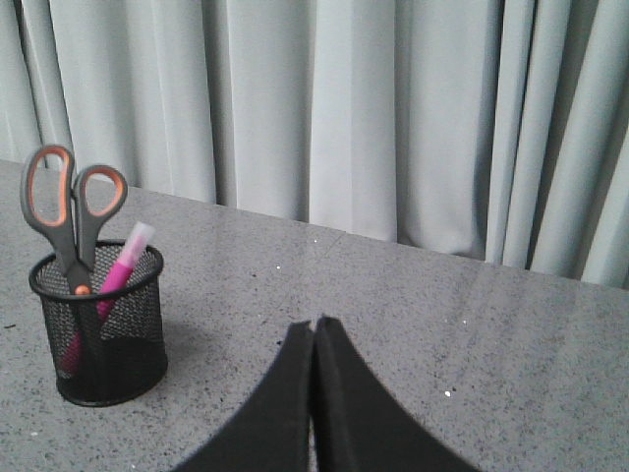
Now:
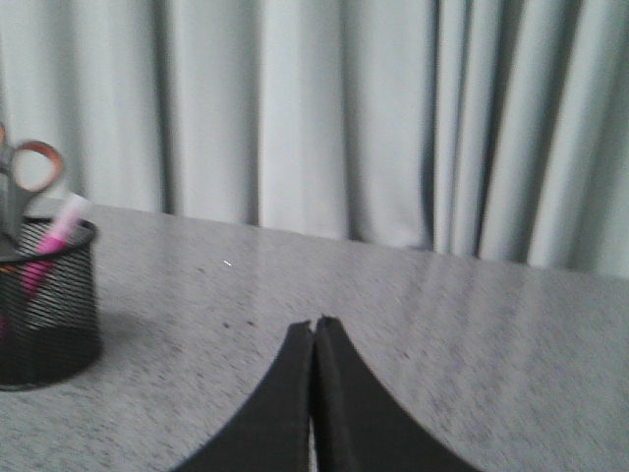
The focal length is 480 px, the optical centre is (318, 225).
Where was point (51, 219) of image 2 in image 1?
[118, 243]
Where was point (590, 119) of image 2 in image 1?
out of view
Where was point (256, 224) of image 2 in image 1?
[305, 221]
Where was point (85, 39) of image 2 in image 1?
[143, 34]
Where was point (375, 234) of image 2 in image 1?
[424, 237]
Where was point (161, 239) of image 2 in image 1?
[216, 238]
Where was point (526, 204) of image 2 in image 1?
[584, 214]
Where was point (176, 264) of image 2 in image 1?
[230, 268]
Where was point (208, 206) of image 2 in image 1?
[260, 202]
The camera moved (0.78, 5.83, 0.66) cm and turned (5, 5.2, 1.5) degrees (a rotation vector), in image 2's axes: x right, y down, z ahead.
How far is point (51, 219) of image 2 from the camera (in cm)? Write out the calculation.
Match in image 1: (118, 243)
Lens distortion: small
With the camera's turn undone = (118, 243) rotated by (-5, -5.2, -1.5) degrees = (64, 293)
Parallax in y = 293 − 219 = 74 px
Pixels from centre = 293 − 225 = 68 px
Depth = (focal length × move down − pixels from centre × move ahead) ÷ parallax = (480 × 5.83 − 68 × 0.66) ÷ 74 = (2798.4 − 44.88) ÷ 74 = 2753.52 ÷ 74 = 37.2 cm
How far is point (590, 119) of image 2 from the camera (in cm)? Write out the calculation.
Match in image 1: out of view, so can't triangulate
Depth by eye ≈ 53.5 cm
